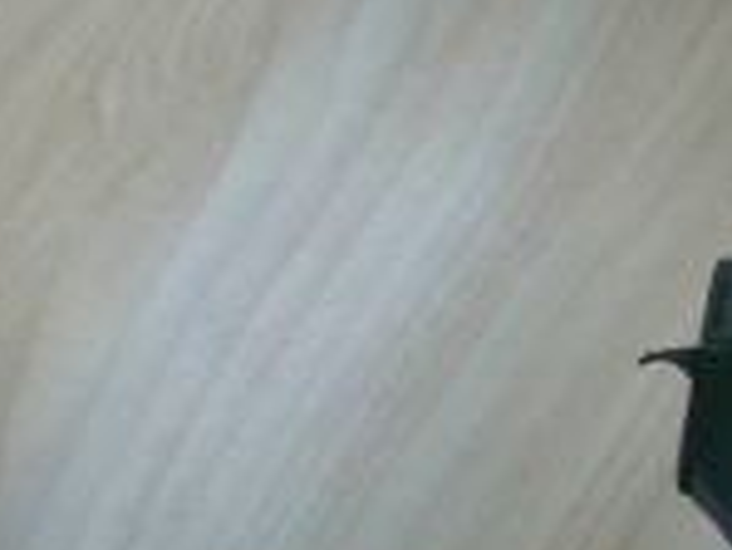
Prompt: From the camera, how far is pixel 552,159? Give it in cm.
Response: Approximately 22.2 cm.

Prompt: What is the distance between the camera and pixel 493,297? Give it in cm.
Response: Approximately 20.8 cm.

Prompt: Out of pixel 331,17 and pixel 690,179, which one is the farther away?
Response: Pixel 331,17.

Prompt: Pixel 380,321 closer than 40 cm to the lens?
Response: Yes.

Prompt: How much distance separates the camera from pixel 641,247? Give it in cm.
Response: Approximately 21.0 cm.

